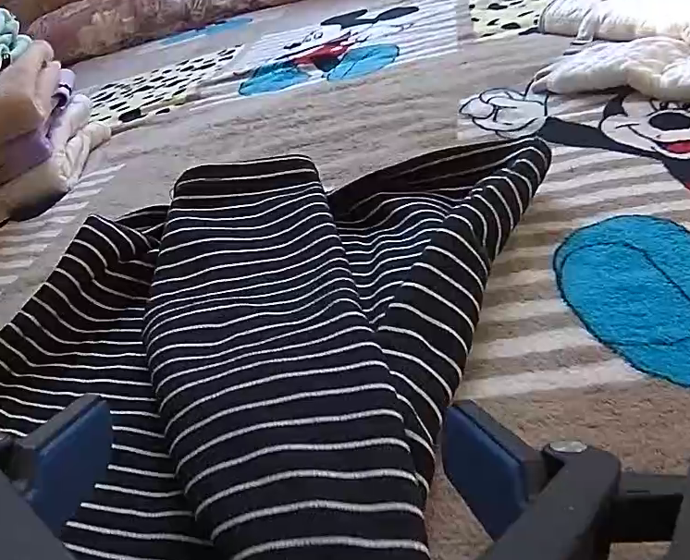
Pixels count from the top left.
Guess how far pixel (642, 393) is from the lens. Report lengths in inches. Leave out the unit.

8.9

how far away is pixel (253, 65) from the camera in this shot
Report lengths in inches. Leave out the unit.

33.6

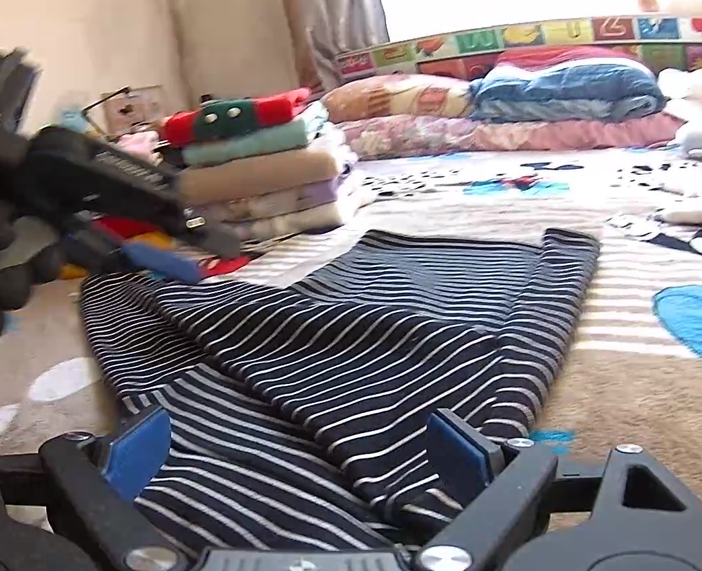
Guess how far pixel (180, 313) is from the lens. Report lengths in inches. Leave out the unit.

14.9

how far away is pixel (251, 123) from the camera in this shot
Report lengths in inches. Leave out the unit.

25.3

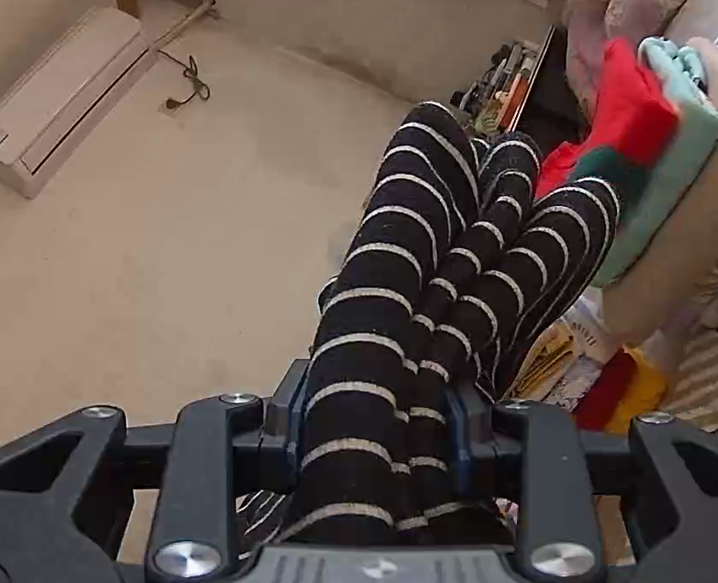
Guess how far pixel (448, 145) is from the lens. Report lengths in inches. Leave out the unit.

5.8

how far away is pixel (133, 167) from the camera in this shot
Report lengths in inches. Leave out the unit.

85.6

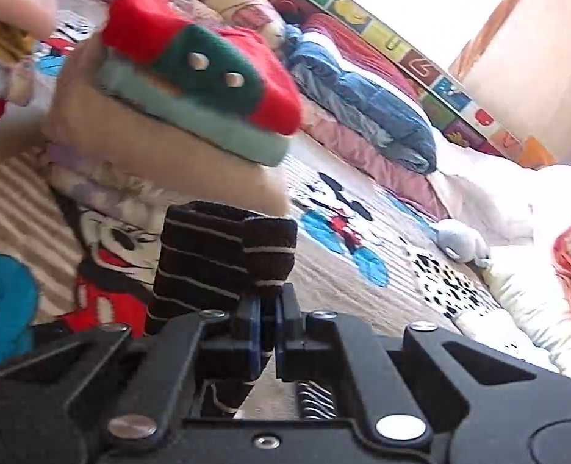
Guess how far pixel (53, 306) is from the lens. Report lengths in inches. Leave out the unit.

11.8

how far away is pixel (172, 74) from the camera in this shot
Report lengths in inches. Leave out the unit.

13.1

